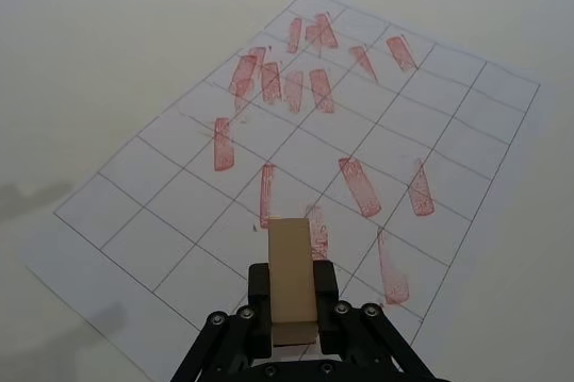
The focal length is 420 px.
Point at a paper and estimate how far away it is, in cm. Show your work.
Pixel: (346, 121)
Opposite edges: (137, 133), (444, 280)
Apparent size = √((444 - 137)² + (280 - 133)²) = 340 px
Physical size ≈ 20.3 cm
Depth = focal length · physical size / apparent size = 420 · 20.3 / 340 = 25.1 cm
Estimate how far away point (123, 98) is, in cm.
28.9
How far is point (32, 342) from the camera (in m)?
0.21
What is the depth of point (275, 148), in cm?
26.2
